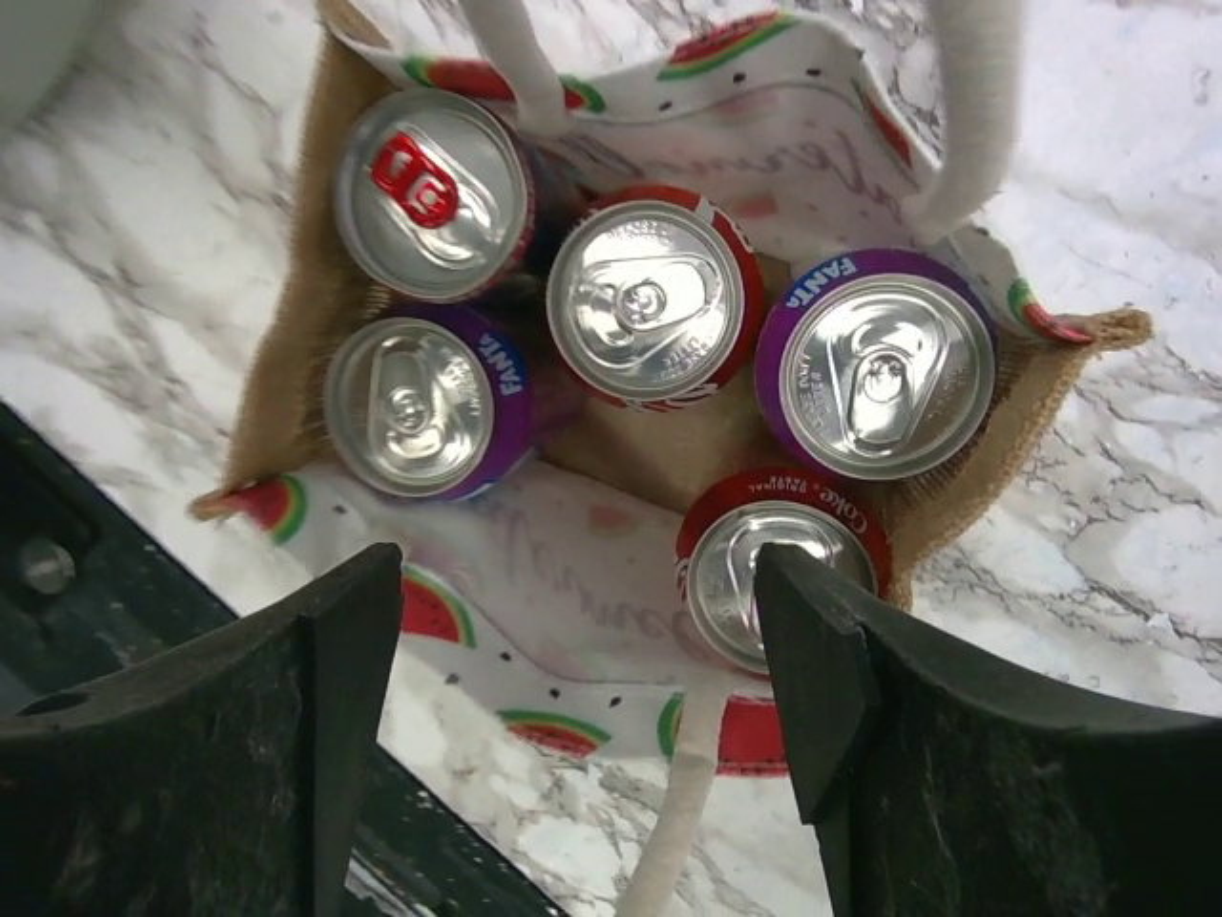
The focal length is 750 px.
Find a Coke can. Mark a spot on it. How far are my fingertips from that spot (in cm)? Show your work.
Where the fingertips would meet: at (580, 554), depth ≈ 14.9 cm
Coke can: at (451, 205), depth ≈ 18.9 cm
Forward = object depth - fingertip depth = 18.9 - 14.9 = 4.0 cm
Right of the fingertips ≈ -3.4 cm
Down from the fingertips ≈ -8.3 cm
Total distance = √(forward² + right² + down²) = √(4.0² + (-3.4)² + (-8.3)²) = 9.8 cm
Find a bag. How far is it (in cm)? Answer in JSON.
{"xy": [541, 597], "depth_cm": 25.3}
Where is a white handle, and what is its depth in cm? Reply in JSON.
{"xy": [978, 33], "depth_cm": 8.5}
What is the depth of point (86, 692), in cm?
7.9
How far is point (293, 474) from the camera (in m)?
0.22
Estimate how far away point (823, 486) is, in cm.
21.5
